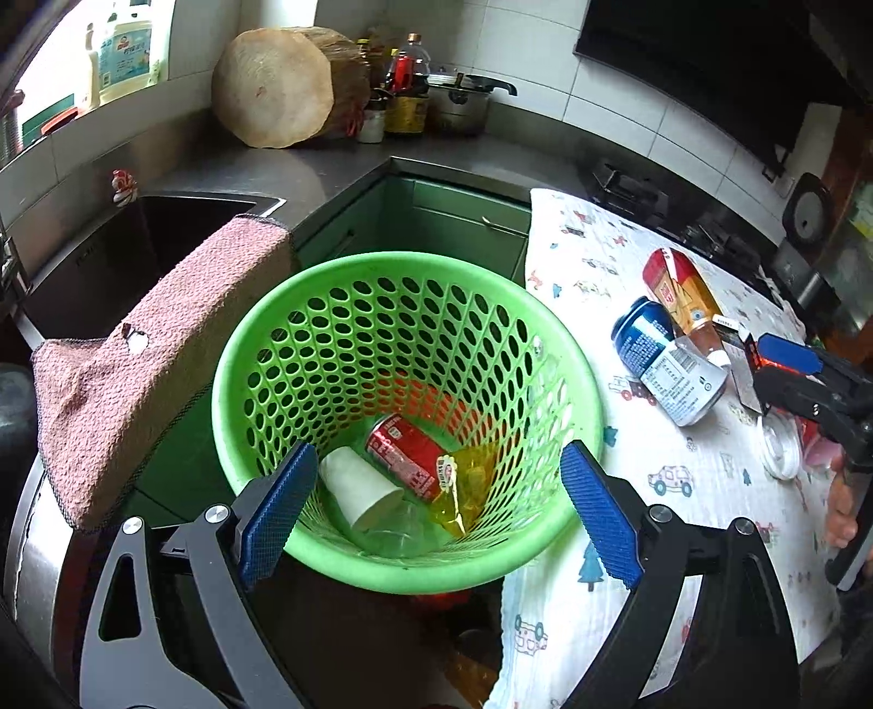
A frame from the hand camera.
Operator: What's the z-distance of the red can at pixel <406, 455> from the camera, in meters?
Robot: 0.364 m.
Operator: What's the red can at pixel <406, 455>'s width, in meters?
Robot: 0.058 m.
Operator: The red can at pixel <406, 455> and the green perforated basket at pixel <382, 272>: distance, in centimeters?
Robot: 20.0 cm.
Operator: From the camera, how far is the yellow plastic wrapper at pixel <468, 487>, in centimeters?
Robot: 33.2 cm.
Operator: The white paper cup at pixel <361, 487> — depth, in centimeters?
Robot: 32.8 cm.
